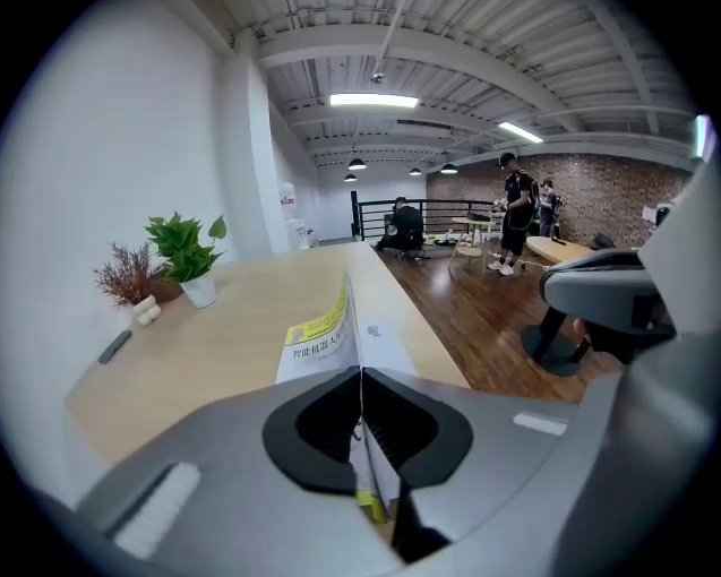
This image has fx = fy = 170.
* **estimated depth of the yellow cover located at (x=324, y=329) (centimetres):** 29.1
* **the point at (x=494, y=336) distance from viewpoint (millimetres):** 1174
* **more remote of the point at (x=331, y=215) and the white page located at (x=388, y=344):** point at (x=331, y=215)
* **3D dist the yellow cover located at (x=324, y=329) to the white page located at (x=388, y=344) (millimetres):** 115
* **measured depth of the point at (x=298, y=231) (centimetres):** 205.9
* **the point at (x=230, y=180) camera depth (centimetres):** 101.9
